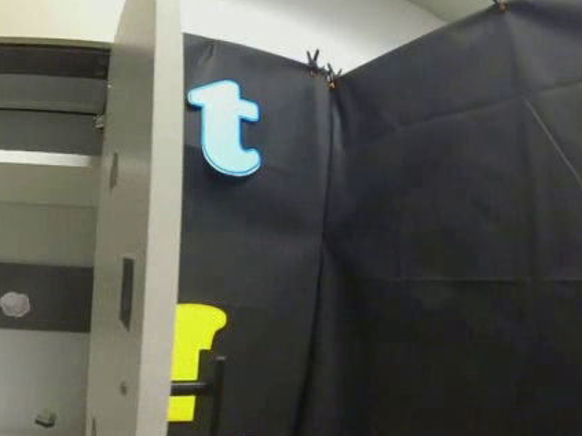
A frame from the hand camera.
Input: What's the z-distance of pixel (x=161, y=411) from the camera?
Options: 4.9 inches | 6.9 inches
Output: 6.9 inches
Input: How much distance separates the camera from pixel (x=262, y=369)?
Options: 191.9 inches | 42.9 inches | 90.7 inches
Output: 42.9 inches
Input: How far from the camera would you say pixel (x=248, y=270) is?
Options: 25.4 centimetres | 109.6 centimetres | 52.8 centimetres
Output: 109.6 centimetres
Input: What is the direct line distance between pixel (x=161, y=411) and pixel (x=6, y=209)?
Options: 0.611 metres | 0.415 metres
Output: 0.611 metres
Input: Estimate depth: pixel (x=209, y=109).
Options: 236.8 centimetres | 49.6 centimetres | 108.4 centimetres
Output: 108.4 centimetres
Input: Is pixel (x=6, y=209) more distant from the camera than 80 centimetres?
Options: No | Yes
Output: No
